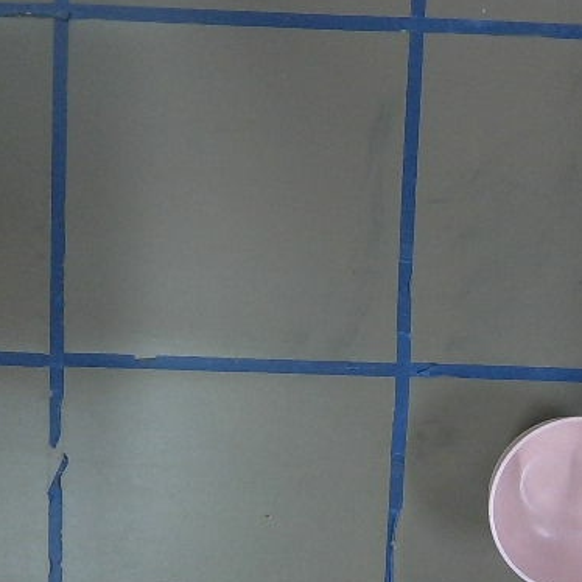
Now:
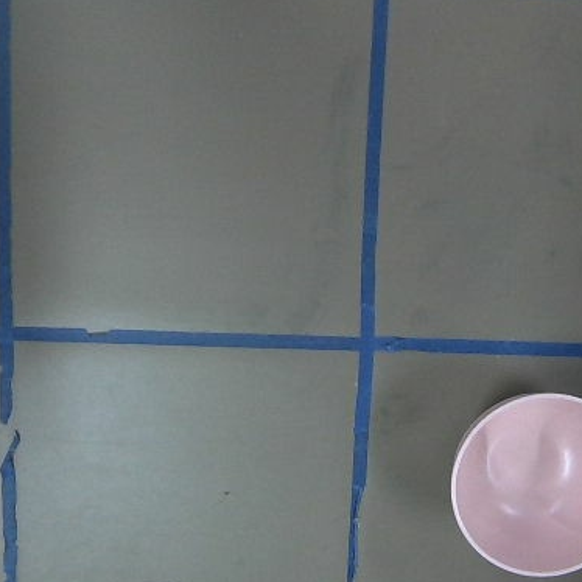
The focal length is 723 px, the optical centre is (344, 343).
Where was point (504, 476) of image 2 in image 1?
[537, 499]
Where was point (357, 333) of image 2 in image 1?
[393, 359]
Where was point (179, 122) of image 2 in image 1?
[226, 159]
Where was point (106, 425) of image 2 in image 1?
[151, 449]
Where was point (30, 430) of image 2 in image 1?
[77, 454]
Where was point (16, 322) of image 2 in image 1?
[66, 349]
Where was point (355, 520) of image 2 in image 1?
[392, 542]
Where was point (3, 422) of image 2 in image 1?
[52, 446]
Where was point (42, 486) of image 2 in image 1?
[88, 509]
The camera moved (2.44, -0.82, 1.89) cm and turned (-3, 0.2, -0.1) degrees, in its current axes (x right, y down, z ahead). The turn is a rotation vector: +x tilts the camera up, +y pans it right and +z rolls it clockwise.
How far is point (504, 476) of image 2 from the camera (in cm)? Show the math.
In image 1: (537, 499)
Lens distortion: small
Without the rotation = (537, 499) rotated by (3, -0.2, 0.1) degrees = (532, 460)
Parallax in x = 532 - 504 = 28 px
Pixels from centre = 532 - 344 = 188 px
Depth = (focal length * move right - pixels from centre * move ahead) / parallax = (723 * 2.44 - 188 * 1.89) / 28 = (1764.12 - 355.32) / 28 = 1408.8 / 28 = 50.3 cm
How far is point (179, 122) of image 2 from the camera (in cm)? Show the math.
In image 1: (226, 159)
Lens distortion: small
Without the rotation = (226, 159) rotated by (3, -0.2, 0.1) degrees = (222, 118)
Parallax in x = 222 - 179 = 43 px
Pixels from centre = 222 - 344 = -122 px
Depth = (focal length * move right - pixels from centre * move ahead) / parallax = (723 * 2.44 - (-122) * 1.89) / 43 = (1764.12 - (-230.58)) / 43 = 1994.7 / 43 = 46.4 cm
